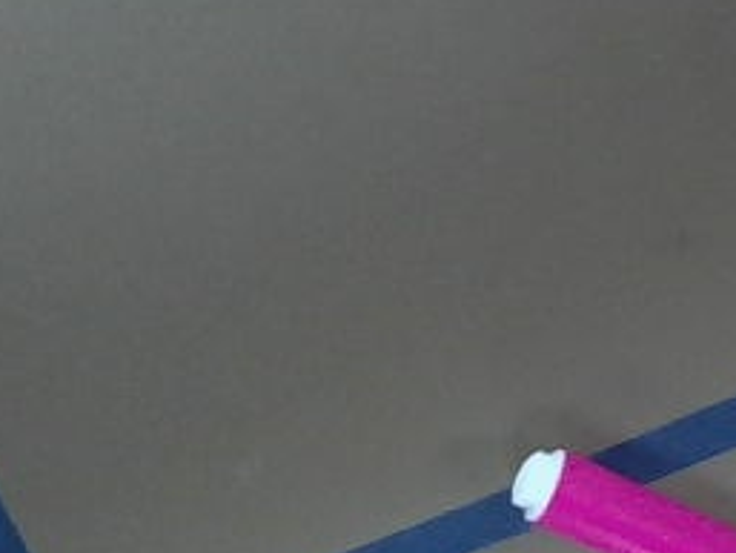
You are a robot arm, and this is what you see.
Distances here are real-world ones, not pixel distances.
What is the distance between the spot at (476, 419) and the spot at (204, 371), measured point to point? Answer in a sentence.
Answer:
From the spot at (476, 419) to the spot at (204, 371) it is 53 millimeters.
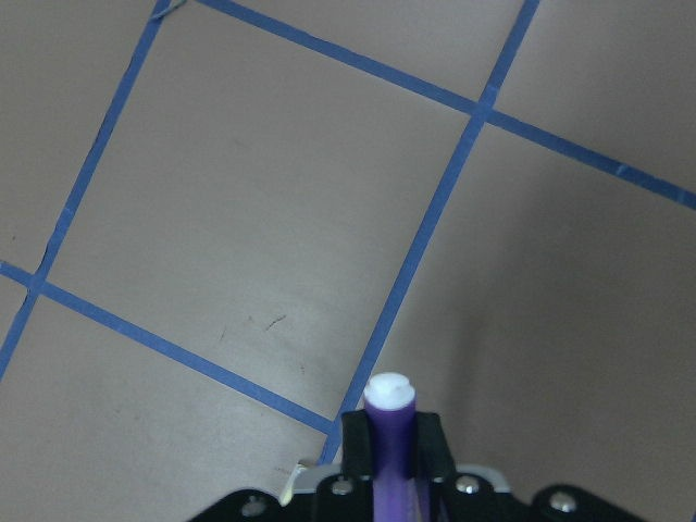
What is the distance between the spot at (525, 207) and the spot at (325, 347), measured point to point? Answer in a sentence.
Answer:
From the spot at (525, 207) to the spot at (325, 347) it is 166 millimeters.
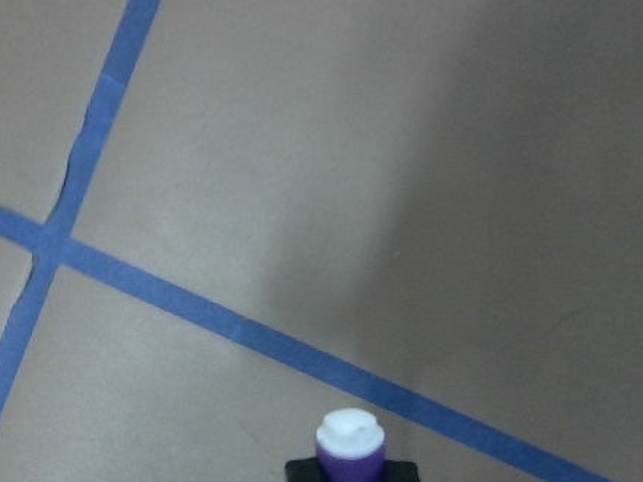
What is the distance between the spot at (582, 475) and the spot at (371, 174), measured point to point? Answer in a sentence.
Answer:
From the spot at (582, 475) to the spot at (371, 174) it is 129 millimeters.
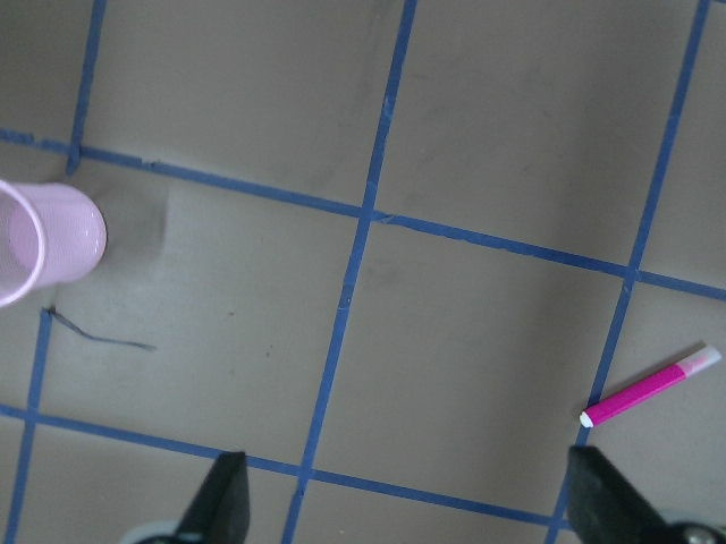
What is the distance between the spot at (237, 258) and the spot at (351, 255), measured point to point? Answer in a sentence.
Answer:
From the spot at (237, 258) to the spot at (351, 255) it is 91 millimeters.
